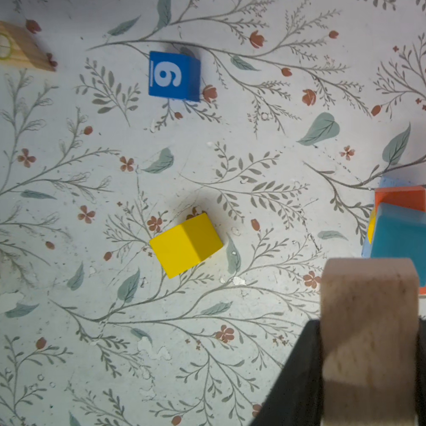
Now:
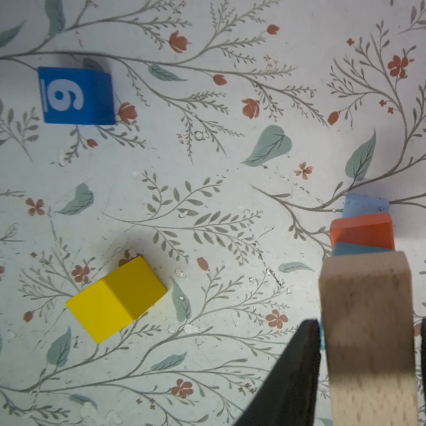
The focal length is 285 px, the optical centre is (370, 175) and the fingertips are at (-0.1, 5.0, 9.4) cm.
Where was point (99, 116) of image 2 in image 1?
[189, 93]
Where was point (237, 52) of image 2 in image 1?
[303, 51]
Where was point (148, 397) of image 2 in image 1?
[196, 338]
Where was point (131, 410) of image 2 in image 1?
[180, 348]
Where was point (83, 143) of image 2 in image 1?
[171, 115]
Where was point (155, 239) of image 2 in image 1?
[218, 199]
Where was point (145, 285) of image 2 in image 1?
[207, 238]
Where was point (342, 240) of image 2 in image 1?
[376, 214]
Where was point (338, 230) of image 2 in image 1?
[373, 205]
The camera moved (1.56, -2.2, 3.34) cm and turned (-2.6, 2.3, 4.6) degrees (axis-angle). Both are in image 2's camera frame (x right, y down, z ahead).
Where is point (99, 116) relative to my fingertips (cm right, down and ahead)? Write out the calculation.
Match in image 1: (189, 93)
Lens distortion: small
Corrected for the turn = (189, 93) rotated by (2.6, -2.3, -4.6) degrees = (163, 92)
Disparity in x = 163 - 99 = 64 px
Pixels from centre = 163 - 370 = -207 px
Depth = (focal length · move right - pixels from centre · move ahead) / disparity = (285 · 1.56 - (-207) · 3.34) / 64 = (444.6 - (-691.38)) / 64 = 1135.98 / 64 = 17.7 cm
Right of the camera ≈ -17.0 cm
Down from the camera ≈ -3.5 cm
From the fingertips = (right, down, depth) - fingertips = (-17.0, -3.5, 17.7) - (-0.1, 5.0, 9.4) = (-16.9, -8.5, 8.3) cm
Between the fingers? no
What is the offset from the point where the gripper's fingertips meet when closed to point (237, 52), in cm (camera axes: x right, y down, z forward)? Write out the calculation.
Match in image 1: (303, 51)
Lens distortion: small
Corrected for the turn = (303, 51) rotated by (2.6, -2.3, -4.6) degrees = (279, 40)
Disparity in x = 279 - 237 = 42 px
Pixels from centre = 279 - 370 = -91 px
Depth = (focal length · move right - pixels from centre · move ahead) / disparity = (285 · 1.56 - (-91) · 3.34) / 42 = (444.6 - (-303.94)) / 42 = 748.54 / 42 = 17.8 cm
Right of the camera ≈ -8.3 cm
Down from the camera ≈ -7.2 cm
From the fingertips = (right, down, depth) - fingertips = (-8.3, -7.2, 17.8) - (-0.1, 5.0, 9.4) = (-8.2, -12.2, 8.4) cm
Between the fingers? no
